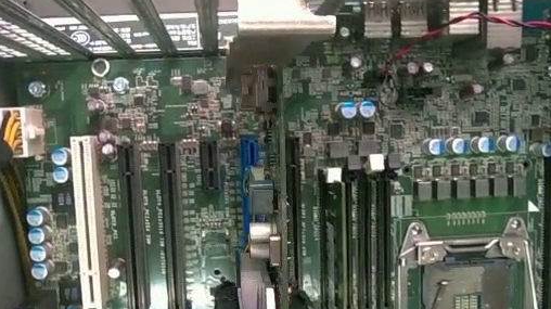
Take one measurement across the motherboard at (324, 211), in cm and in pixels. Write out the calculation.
Actual size ≈ 27.2 cm
Edges: (29, 215), (543, 209)
Size in pixels = √((543 − 29)² + (215 − 209)²) = 514 px
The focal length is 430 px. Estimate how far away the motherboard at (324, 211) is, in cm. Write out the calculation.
Depth = focal length × actual size / size in pixels = 430 × 27.2 / 514 = 22.8 cm
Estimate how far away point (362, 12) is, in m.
0.202
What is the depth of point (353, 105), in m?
0.213
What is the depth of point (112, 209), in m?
0.220
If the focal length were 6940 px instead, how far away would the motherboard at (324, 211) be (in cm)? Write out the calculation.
Depth = focal length × actual size / size in pixels = 6940 × 27.2 / 514 = 367.3 cm
